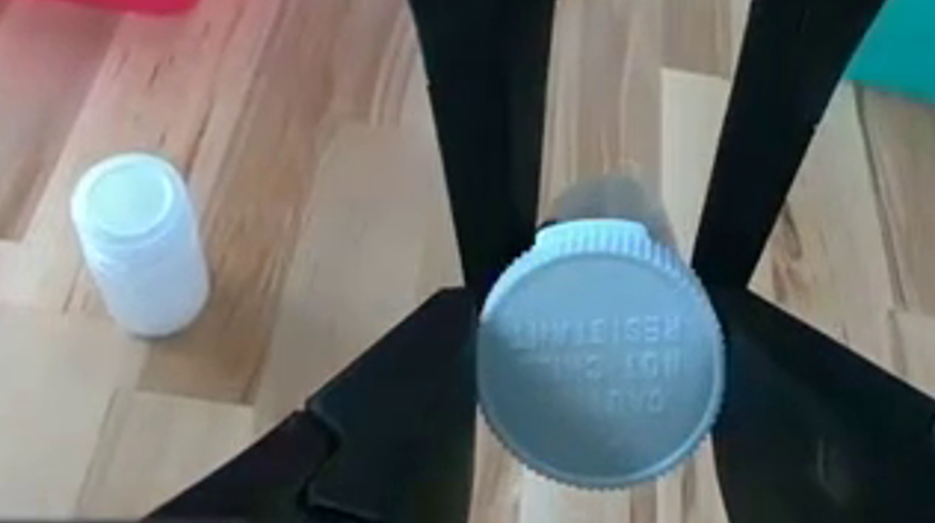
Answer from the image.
[request] Ignore everything else; how wide is the white bottle? Use millimeters. Number only.
[reply] 32
[request] Please identify which of the white bottle and the white cap is nearest the camera.
[reply] white cap
